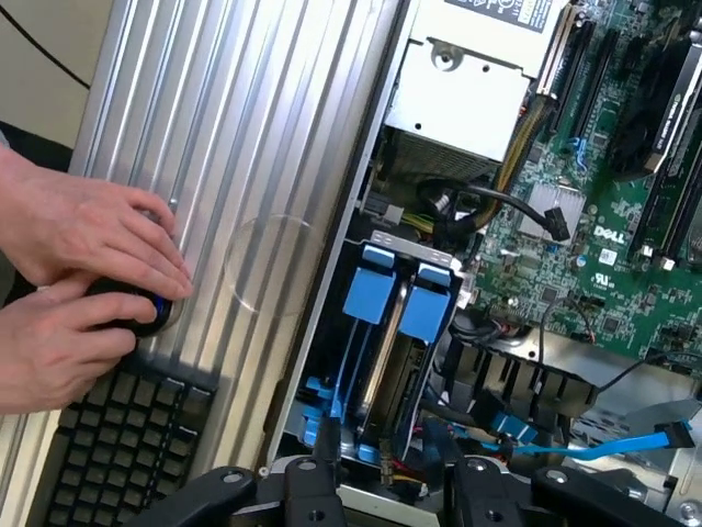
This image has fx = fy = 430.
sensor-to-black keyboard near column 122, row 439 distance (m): 0.374
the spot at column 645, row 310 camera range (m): 0.365
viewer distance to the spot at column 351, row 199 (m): 0.214
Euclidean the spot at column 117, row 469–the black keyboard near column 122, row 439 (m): 0.029
